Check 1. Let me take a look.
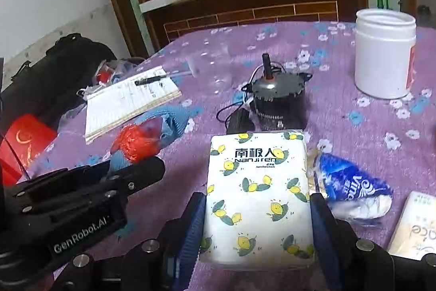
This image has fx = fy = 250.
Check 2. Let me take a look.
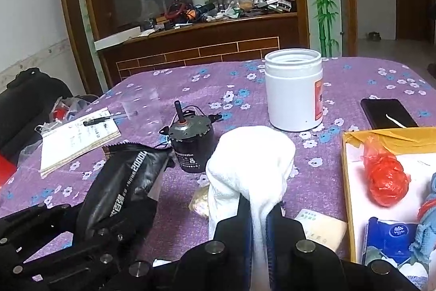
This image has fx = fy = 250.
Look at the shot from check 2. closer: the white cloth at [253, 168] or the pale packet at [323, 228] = The white cloth
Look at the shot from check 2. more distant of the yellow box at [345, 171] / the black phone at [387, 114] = The black phone
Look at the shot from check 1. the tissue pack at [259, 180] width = 0.047 metres
